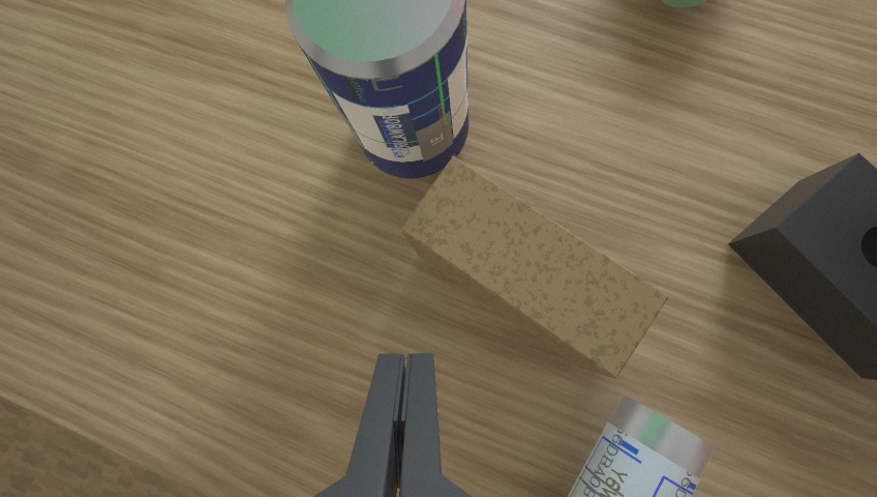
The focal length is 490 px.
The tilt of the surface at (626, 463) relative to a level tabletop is 38°.
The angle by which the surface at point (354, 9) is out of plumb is 90°.
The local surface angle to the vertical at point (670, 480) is 80°.
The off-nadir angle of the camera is 11°.
